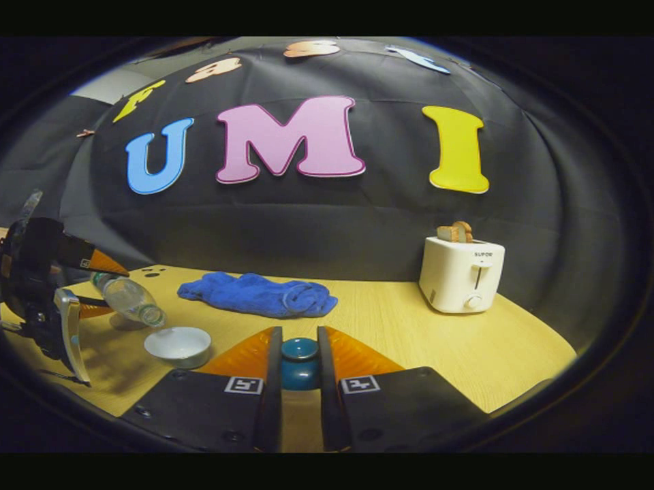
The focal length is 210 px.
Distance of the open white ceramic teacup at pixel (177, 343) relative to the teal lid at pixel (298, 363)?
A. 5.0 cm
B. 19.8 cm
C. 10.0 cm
B
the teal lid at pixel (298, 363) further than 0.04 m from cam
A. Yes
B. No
A
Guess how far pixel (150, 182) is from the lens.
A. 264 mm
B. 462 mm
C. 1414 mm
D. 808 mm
B
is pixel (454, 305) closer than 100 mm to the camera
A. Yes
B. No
B
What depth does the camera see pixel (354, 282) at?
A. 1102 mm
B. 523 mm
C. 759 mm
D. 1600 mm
B
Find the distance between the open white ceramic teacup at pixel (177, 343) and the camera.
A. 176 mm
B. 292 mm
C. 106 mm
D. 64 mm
A
